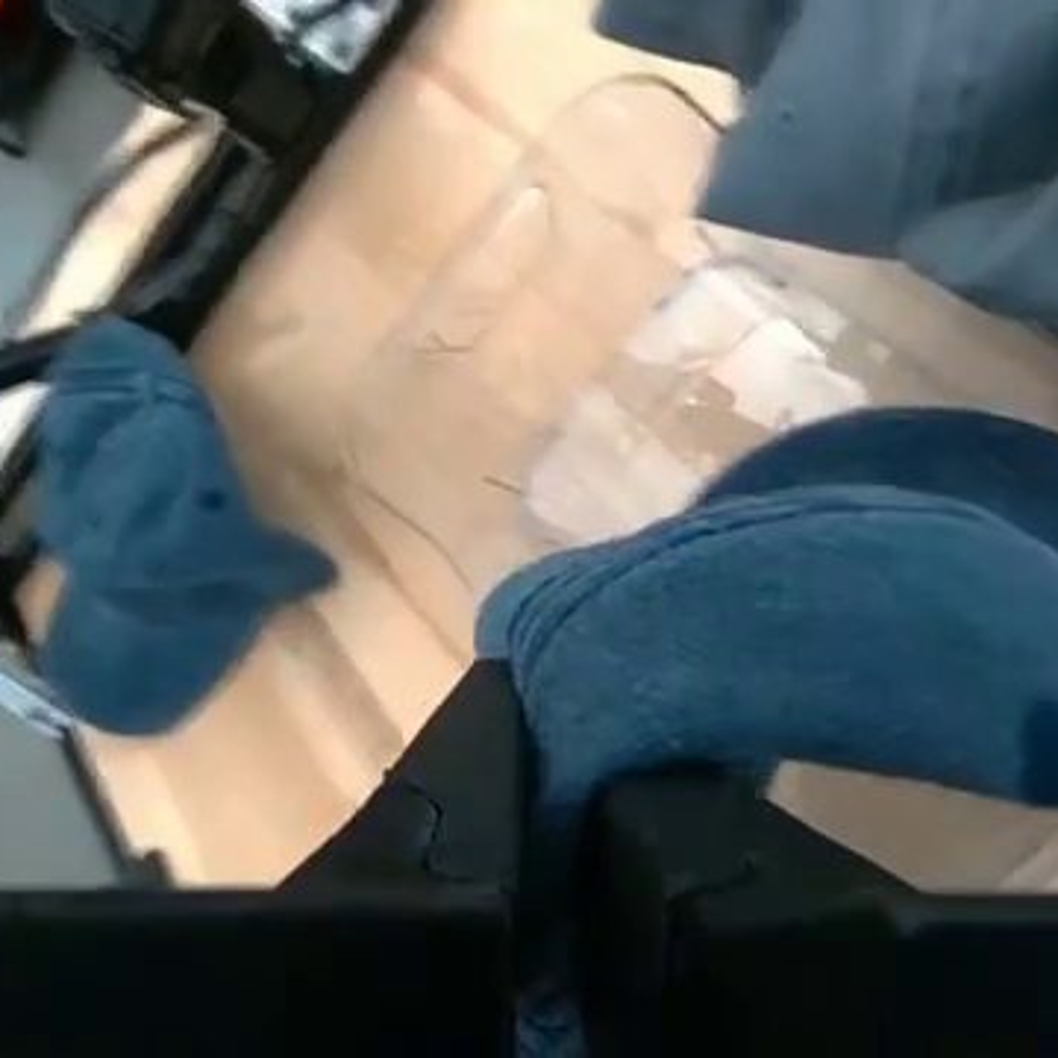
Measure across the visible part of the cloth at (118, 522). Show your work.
Real span ≈ 16.2 cm
Edges: (41, 417), (225, 669)
Span in the image = √((225 - 41)² + (669 - 417)²) = 312 px
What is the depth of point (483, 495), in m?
0.441
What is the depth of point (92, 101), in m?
2.182
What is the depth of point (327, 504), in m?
0.498
